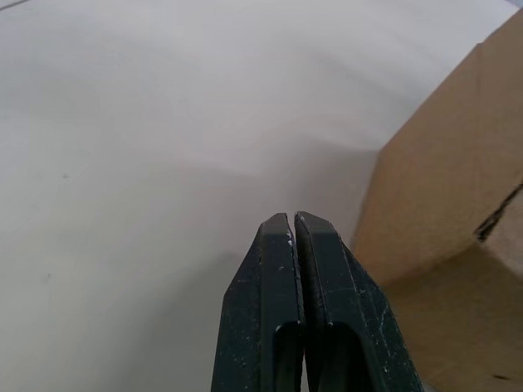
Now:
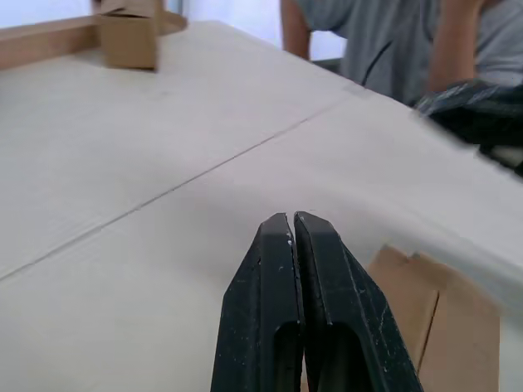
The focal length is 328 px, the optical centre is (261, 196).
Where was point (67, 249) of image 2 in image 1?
out of view
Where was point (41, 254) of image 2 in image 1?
out of view
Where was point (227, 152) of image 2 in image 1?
out of view
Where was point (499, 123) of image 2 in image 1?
out of view
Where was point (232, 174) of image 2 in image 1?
out of view
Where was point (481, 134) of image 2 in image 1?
moved
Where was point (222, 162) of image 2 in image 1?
out of view
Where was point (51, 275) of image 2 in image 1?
out of view
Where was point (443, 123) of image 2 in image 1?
moved
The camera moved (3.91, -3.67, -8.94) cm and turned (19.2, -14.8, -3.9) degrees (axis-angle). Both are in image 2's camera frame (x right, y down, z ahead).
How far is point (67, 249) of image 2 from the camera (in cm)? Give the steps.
Match in image 1: out of view, so can't triangulate
Depth by eye ≈ 21.4 cm
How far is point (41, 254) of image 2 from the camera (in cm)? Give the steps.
Match in image 1: out of view, so can't triangulate
Depth by eye ≈ 20.7 cm
